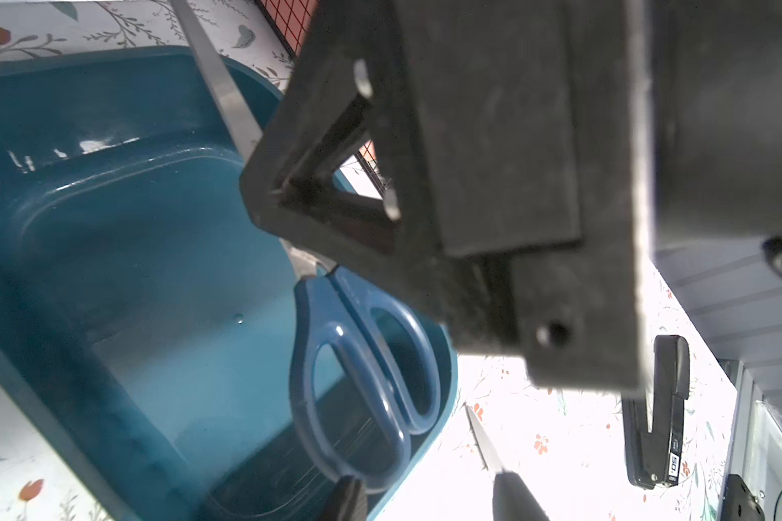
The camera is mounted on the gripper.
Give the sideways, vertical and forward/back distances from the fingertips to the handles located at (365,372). Travel 20 millimeters to the left, 15 millimeters up and 30 millimeters forward.
